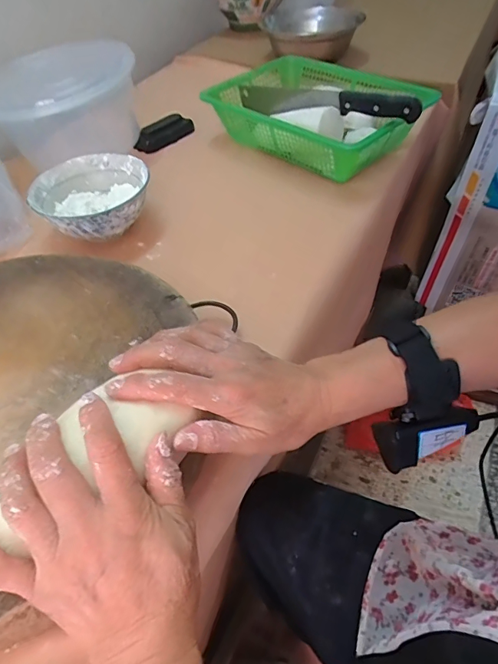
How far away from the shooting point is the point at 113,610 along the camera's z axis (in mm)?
213

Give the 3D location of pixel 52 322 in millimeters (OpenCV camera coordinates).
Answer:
(-190, -9, 418)

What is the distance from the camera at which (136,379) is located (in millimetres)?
266

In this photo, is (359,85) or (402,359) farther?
(359,85)

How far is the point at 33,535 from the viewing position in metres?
0.216

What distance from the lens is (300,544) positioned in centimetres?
48.6

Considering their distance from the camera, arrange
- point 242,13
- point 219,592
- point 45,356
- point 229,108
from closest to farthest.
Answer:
point 45,356
point 219,592
point 229,108
point 242,13

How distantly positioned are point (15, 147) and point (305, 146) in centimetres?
43.9

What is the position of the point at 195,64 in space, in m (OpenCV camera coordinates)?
(-0.120, -0.601, 0.981)

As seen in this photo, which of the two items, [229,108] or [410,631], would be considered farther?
[229,108]

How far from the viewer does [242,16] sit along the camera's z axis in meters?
1.036

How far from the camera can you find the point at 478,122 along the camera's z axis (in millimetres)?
751

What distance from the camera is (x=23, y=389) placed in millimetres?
363

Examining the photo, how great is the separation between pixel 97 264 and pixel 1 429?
204 mm

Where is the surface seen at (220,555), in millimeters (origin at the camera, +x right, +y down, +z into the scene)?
(-34, 272, 515)

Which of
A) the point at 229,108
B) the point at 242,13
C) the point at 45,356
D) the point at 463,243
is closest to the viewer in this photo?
the point at 45,356

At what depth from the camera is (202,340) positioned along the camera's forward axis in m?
0.305

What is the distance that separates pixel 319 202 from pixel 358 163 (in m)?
0.076

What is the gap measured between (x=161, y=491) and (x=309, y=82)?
30.27 inches

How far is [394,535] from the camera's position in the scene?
0.438m

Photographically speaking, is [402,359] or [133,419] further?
[402,359]

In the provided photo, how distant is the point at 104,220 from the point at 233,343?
0.278 m

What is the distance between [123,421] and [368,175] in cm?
53.4
